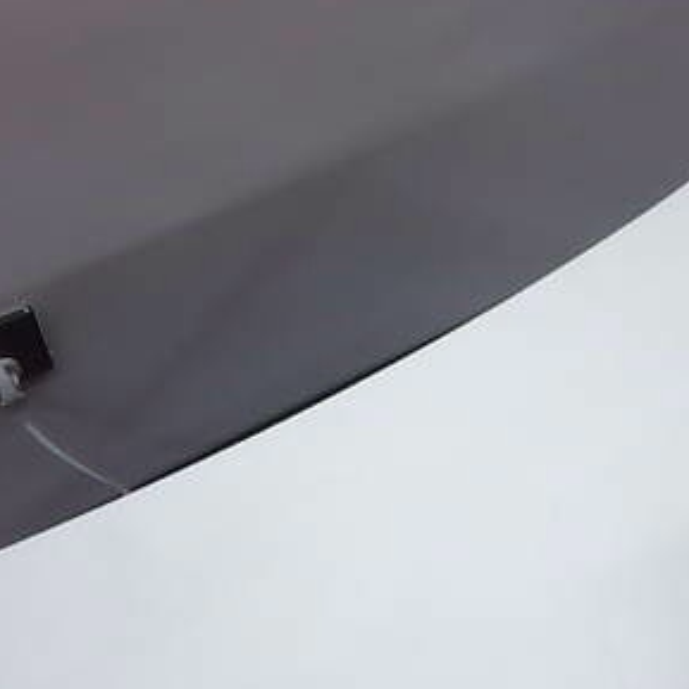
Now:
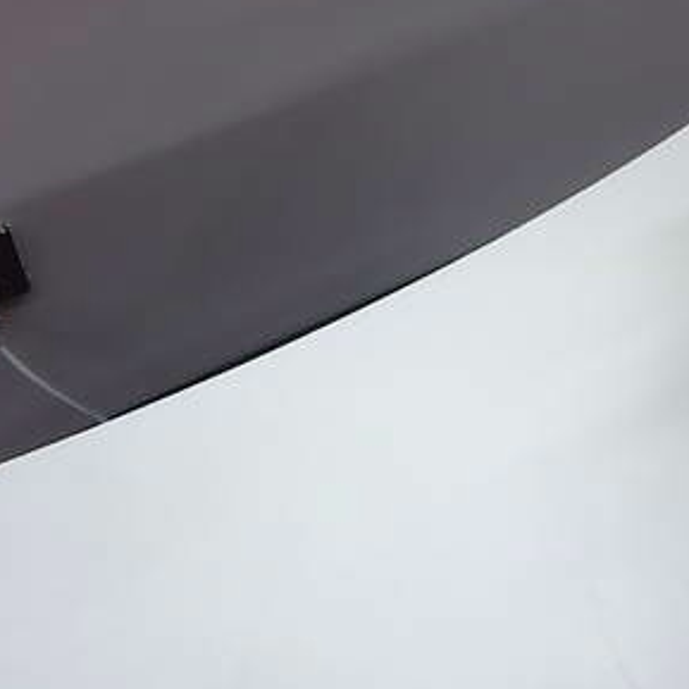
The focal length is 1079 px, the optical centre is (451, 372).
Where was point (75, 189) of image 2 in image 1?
[95, 268]
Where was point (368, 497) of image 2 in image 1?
[385, 559]
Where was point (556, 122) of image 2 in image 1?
[561, 185]
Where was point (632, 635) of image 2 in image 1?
out of view
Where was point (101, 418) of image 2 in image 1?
[122, 490]
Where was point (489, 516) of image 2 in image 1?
[505, 574]
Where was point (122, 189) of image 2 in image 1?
[141, 266]
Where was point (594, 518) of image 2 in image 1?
[608, 573]
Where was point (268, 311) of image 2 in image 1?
[284, 378]
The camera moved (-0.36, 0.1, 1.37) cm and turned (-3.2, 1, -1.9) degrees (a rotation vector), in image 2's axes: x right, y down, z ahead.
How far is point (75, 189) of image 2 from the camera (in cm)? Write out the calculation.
Same point in image 1: (95, 268)
Lens distortion: small
Without the rotation = (95, 268) rotated by (3.2, -1, 1.9) degrees = (76, 194)
Parallax in y = 194 − 189 = 5 px, too small to triangulate
Estimated depth ≈ 84.2 cm
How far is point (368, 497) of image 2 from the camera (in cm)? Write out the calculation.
Same point in image 1: (385, 559)
Lens distortion: small
Without the rotation = (385, 559) rotated by (3.2, -1, 1.9) degrees = (362, 495)
Parallax in x = 362 − 368 = -6 px, too small to triangulate
Estimated depth ≈ 46.7 cm
